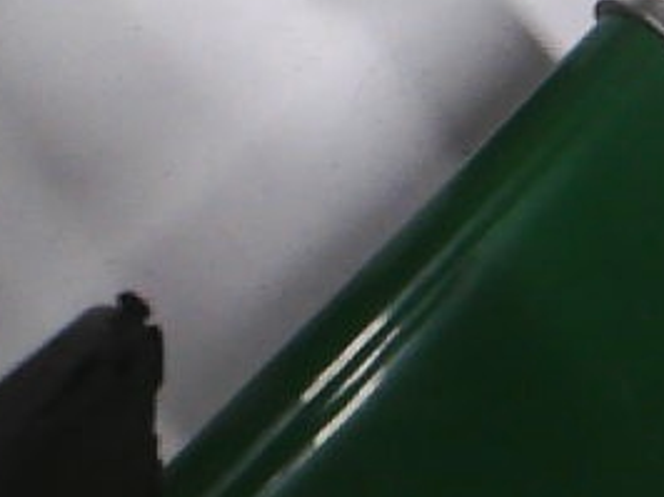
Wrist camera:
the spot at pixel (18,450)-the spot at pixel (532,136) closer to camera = The spot at pixel (18,450).
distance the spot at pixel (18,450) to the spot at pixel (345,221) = 17.6cm.
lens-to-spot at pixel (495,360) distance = 20.8cm.
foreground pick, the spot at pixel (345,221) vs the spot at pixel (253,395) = The spot at pixel (253,395).
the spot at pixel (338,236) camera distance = 26.8cm.
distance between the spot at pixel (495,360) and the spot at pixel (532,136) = 3.9cm.
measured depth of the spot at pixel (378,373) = 20.3cm.
